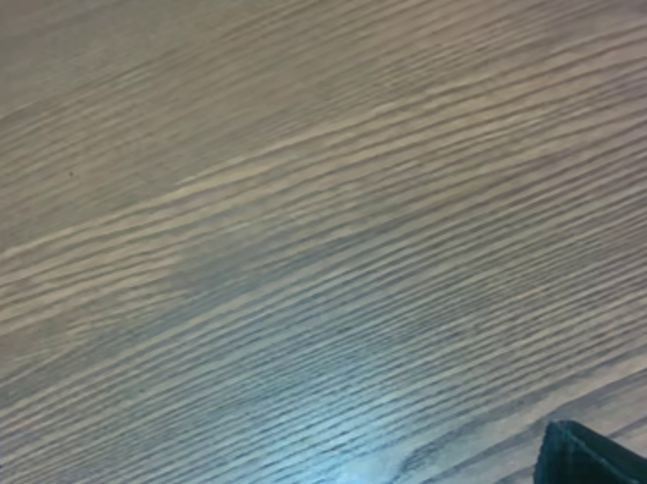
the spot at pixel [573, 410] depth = 0.199 m
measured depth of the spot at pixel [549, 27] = 0.315 m
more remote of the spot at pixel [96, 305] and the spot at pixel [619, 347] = The spot at pixel [96, 305]
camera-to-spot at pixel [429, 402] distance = 0.206 m
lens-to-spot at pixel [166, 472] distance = 0.201 m
